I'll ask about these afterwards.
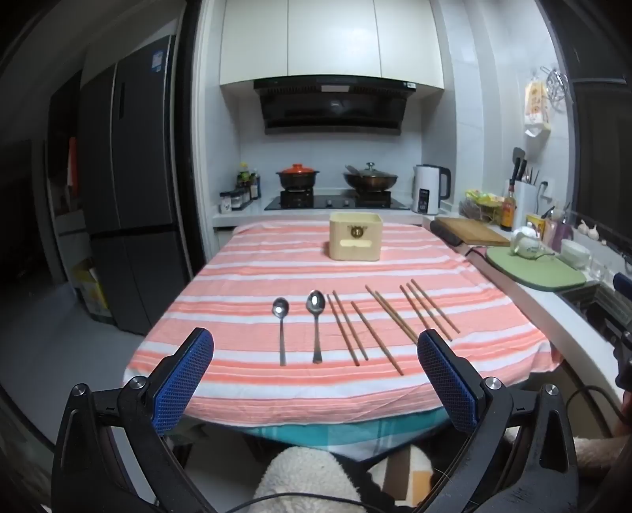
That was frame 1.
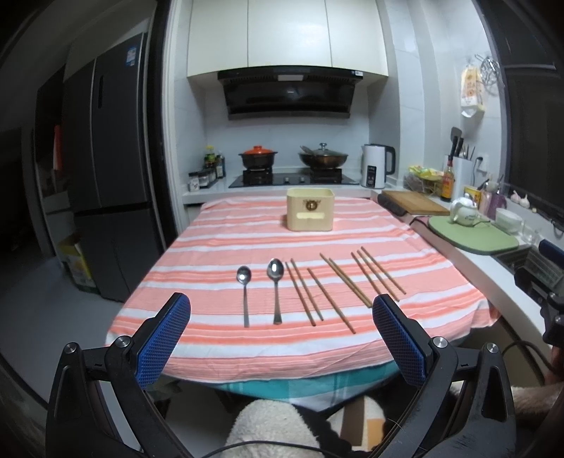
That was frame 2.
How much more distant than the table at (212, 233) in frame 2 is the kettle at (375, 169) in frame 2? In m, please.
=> 0.299 m.
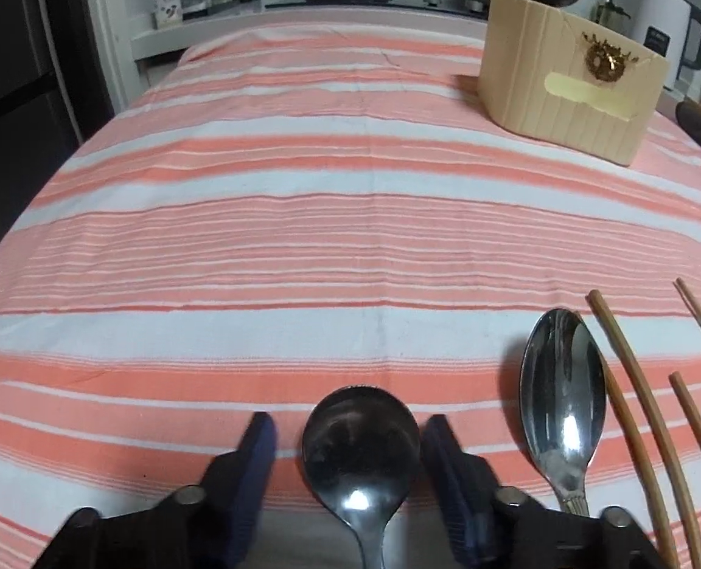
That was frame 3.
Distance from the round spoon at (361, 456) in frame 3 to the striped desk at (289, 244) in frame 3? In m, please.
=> 0.113 m.
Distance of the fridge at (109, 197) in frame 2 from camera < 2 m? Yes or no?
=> Yes.
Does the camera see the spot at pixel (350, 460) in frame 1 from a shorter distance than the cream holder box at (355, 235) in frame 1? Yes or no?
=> Yes.
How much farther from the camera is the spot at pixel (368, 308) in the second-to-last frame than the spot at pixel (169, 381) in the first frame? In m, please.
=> 0.324 m.
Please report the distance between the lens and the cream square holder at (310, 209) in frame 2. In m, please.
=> 0.721 m.
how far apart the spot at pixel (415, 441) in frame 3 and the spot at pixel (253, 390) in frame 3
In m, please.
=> 0.062 m.
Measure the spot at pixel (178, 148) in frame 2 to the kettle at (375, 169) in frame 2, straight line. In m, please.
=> 1.072 m.
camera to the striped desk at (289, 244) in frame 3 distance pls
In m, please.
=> 0.180 m.
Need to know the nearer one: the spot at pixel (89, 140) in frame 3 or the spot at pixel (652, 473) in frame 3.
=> The spot at pixel (652, 473) in frame 3.
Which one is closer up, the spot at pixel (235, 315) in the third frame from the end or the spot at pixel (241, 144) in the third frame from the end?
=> The spot at pixel (235, 315) in the third frame from the end.
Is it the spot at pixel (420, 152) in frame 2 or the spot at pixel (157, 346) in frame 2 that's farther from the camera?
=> The spot at pixel (420, 152) in frame 2.
